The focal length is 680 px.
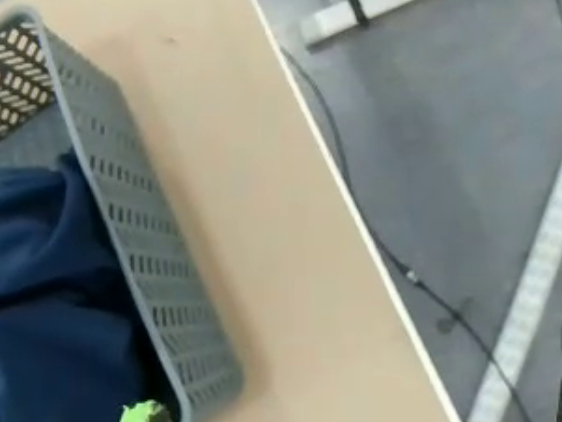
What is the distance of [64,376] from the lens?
1.141ft

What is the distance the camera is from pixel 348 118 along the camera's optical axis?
1.41 metres

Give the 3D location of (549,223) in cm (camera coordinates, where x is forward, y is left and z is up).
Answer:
(124.1, -51.6, -2.2)

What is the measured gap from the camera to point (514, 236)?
128.8 centimetres

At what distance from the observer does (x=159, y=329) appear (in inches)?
14.83

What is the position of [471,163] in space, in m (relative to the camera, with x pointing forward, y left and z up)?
(1.327, -0.379, 0.097)

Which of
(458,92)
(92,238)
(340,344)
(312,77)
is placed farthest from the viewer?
(312,77)

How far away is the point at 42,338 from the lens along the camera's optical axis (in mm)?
339

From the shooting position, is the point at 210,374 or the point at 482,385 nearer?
the point at 210,374

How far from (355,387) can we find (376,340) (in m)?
0.04

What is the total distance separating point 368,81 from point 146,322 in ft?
3.65

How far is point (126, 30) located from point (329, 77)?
3.019 feet

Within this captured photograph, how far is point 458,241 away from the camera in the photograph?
4.324ft

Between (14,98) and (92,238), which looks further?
(14,98)

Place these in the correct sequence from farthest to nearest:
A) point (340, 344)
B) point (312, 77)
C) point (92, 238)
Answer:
point (312, 77)
point (340, 344)
point (92, 238)

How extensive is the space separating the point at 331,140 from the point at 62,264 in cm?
110.4

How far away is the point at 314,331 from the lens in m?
0.48

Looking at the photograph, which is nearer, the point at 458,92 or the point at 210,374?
the point at 210,374

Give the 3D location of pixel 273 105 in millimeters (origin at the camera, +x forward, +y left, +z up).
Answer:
(504, 7, 78)

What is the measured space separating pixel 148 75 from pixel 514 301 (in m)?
0.96

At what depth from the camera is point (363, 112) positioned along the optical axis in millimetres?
1400

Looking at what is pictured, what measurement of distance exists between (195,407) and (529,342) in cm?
103.4

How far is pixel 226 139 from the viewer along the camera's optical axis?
51.1 cm
